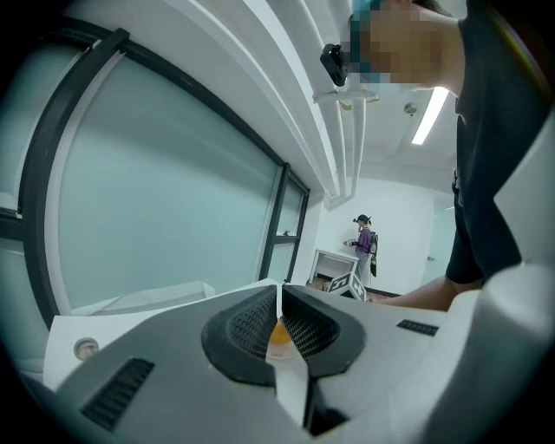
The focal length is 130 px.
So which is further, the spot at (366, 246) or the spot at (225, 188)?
spot at (366, 246)
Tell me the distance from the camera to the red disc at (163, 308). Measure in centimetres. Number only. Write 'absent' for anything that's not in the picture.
absent
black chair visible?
no
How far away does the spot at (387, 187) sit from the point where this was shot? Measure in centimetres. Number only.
244
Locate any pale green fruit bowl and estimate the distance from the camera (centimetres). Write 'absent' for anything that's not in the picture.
absent
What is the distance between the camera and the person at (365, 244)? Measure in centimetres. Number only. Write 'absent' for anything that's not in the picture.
207
